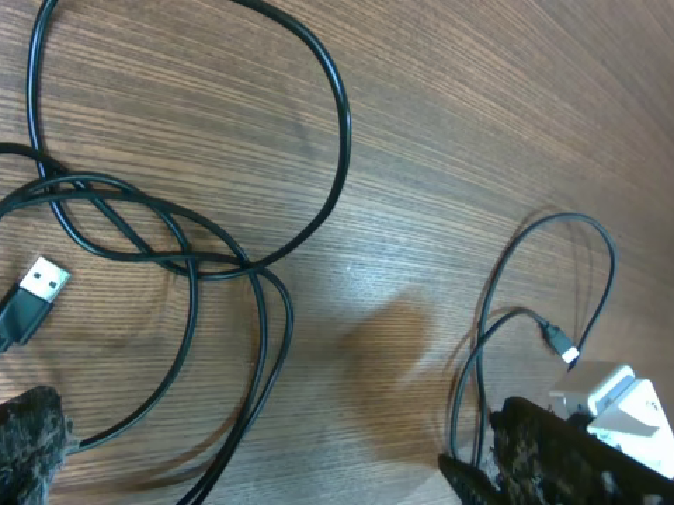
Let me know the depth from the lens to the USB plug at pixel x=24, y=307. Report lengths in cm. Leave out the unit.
15.7
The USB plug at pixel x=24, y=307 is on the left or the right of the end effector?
left
